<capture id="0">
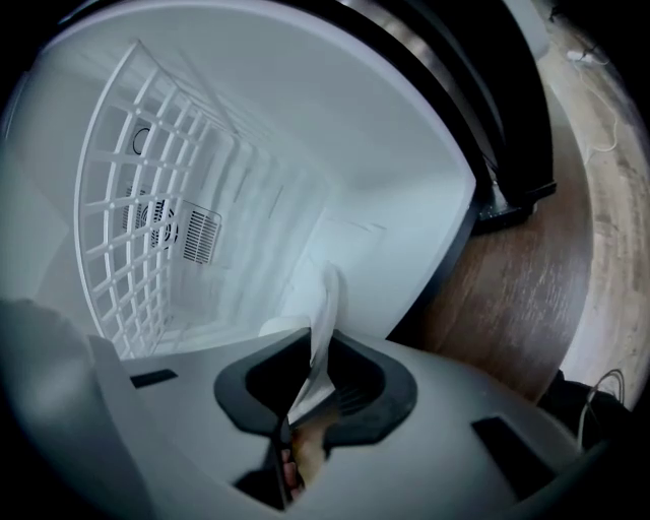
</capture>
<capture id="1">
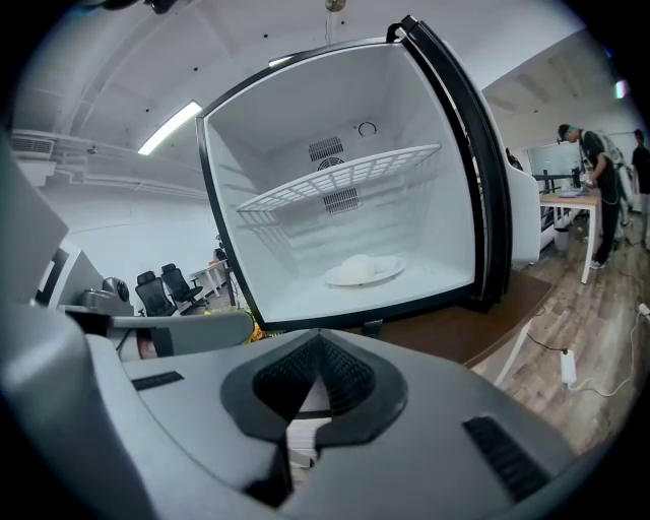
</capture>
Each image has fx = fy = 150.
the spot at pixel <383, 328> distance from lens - 0.234m
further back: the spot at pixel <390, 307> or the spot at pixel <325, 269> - The spot at pixel <325, 269>
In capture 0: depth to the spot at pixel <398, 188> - 0.103m
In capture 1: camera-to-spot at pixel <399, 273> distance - 0.283m
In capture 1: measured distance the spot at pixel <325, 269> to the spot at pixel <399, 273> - 0.219m
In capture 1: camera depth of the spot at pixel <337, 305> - 0.258m
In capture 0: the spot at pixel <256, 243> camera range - 0.249m
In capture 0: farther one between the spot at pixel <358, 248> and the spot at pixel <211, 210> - The spot at pixel <211, 210>
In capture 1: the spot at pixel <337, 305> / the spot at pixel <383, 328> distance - 0.087m
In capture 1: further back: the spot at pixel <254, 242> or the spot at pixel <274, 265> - The spot at pixel <274, 265>
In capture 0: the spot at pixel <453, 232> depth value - 0.073m
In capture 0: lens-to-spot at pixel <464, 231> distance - 0.077m
